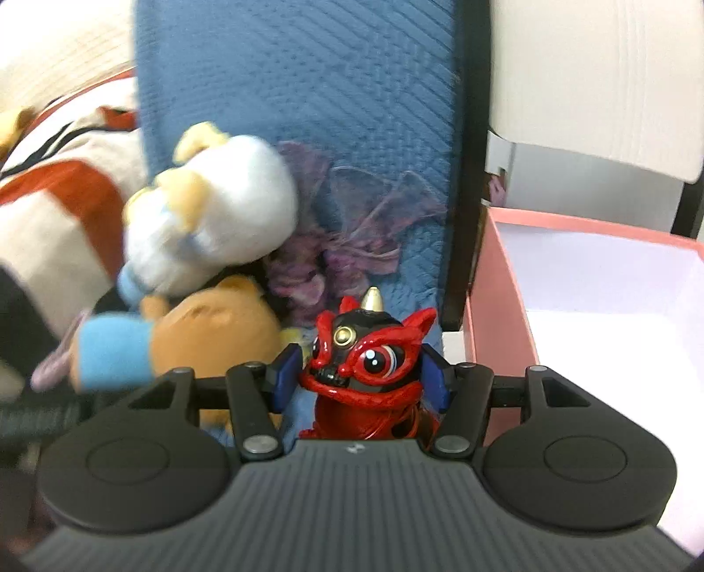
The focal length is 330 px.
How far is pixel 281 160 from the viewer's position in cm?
23.2

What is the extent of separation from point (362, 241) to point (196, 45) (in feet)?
0.733

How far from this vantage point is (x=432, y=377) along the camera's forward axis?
0.344ft

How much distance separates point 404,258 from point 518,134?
140 mm

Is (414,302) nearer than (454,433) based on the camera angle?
No

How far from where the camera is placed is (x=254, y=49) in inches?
7.38

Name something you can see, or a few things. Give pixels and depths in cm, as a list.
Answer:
- pink box (497, 308): 20.6 cm
- red figurine (368, 357): 11.3 cm

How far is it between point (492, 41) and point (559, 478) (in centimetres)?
23.3

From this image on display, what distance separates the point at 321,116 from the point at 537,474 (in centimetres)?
24.0

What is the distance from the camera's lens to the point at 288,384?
0.336 feet

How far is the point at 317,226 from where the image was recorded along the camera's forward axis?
27.1 cm

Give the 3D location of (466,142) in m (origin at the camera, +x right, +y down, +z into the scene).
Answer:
(0.072, -0.097, 0.196)

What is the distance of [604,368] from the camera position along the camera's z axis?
240 mm

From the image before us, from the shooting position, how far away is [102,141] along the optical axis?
1.051 ft

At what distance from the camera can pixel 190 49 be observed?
0.185m

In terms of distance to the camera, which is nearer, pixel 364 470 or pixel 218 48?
pixel 364 470

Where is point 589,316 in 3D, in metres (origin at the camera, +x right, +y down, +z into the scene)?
(0.236, 0.030, 0.273)

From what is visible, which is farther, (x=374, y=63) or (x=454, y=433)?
(x=374, y=63)
